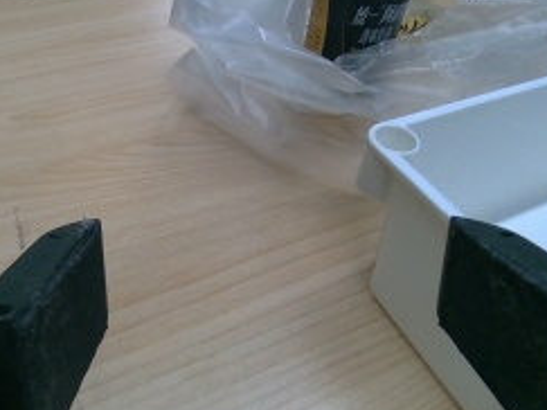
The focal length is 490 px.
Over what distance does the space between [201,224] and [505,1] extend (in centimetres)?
17.4

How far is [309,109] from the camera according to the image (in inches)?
8.45

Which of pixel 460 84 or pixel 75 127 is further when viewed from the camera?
pixel 75 127

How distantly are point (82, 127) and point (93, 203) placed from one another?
0.221 feet

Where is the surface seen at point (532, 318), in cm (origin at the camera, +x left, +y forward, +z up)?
(-4.0, 7.9, -1.8)

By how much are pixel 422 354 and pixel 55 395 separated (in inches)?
6.79

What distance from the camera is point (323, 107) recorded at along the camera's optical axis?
0.678 ft

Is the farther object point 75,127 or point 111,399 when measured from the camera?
point 75,127

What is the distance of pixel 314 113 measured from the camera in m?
0.228

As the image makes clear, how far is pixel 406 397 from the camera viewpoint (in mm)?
201

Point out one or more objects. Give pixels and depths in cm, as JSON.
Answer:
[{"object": "bag", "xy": [253, 57], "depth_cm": 21.9}]

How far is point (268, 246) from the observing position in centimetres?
24.8

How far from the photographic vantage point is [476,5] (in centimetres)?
23.0

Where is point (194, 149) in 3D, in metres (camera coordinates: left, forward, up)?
(0.048, 0.293, 0.033)

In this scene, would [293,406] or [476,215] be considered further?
[476,215]

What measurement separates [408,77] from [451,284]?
0.128 meters

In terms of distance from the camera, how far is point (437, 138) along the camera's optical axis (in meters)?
0.209

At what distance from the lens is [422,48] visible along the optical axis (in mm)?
218
